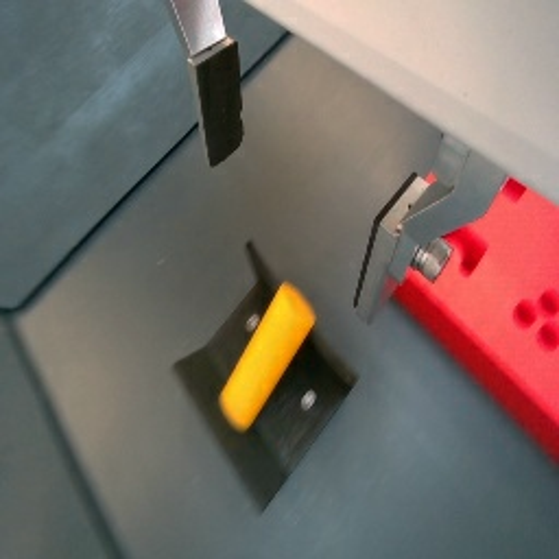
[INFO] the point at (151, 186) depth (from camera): 16 inches
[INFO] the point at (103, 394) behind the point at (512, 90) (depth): 11 inches
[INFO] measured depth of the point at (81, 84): 14 inches
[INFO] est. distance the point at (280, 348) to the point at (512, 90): 9 inches
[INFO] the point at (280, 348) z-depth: 10 inches
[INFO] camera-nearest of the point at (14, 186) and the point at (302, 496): the point at (302, 496)
